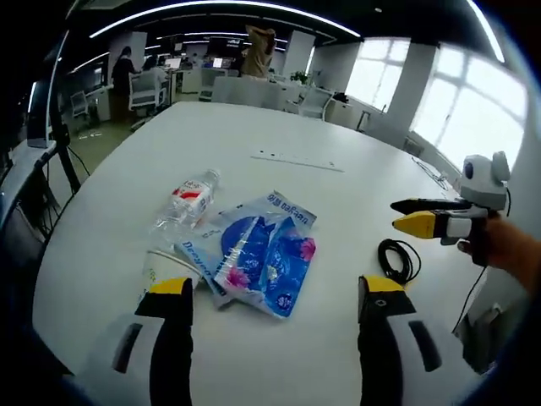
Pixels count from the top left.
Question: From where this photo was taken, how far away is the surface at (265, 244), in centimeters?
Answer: 24.6 cm

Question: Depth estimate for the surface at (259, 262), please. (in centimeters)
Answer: 21.6 cm

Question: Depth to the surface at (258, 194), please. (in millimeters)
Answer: 360 mm

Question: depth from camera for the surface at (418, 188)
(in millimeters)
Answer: 658 mm

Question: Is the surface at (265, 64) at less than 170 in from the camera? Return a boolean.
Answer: True

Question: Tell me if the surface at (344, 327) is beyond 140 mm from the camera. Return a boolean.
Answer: True

